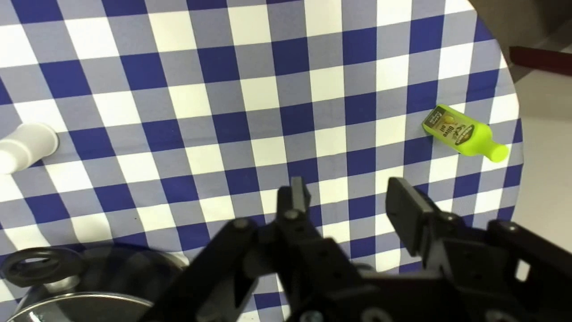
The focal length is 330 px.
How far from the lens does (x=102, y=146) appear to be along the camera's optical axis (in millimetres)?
418

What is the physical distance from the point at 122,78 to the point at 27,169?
0.580 ft

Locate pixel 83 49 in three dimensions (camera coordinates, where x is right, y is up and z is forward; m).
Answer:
(-0.227, 0.126, 0.367)

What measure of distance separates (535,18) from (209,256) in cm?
138.4

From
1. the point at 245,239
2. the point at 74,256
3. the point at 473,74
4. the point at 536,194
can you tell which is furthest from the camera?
the point at 536,194

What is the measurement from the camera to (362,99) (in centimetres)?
44.1

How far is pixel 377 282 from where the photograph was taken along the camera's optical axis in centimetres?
9.1

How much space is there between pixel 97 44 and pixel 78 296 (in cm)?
29.7

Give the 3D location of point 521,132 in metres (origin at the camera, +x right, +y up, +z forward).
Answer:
(0.357, 0.045, 0.499)

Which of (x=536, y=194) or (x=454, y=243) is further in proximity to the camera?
(x=536, y=194)

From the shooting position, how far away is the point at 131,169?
43.7 centimetres

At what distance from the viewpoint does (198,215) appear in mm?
483

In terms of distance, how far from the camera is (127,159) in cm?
43.0

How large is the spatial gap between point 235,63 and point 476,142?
0.962 ft

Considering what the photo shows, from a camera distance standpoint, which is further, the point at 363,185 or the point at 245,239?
the point at 363,185

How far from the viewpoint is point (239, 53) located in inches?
15.46

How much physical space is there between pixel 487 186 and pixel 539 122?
1.948ft

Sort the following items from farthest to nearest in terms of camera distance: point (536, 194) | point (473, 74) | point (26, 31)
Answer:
point (536, 194) > point (473, 74) > point (26, 31)

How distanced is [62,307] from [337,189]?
394 millimetres

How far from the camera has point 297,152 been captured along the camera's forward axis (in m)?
0.461

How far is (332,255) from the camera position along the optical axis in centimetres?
9.4

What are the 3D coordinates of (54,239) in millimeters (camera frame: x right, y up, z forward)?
(-329, -109, 465)

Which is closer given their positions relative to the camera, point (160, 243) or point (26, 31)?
point (26, 31)
